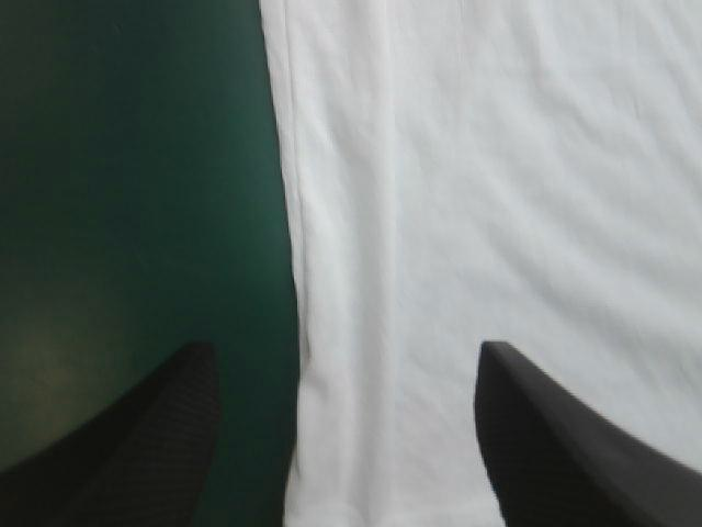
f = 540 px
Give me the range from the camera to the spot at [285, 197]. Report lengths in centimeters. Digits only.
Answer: 25.1
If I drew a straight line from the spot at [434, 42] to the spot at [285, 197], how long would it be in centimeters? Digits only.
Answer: 10.2
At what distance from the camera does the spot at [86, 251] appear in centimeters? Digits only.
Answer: 24.5
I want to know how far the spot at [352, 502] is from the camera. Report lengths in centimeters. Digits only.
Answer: 24.2
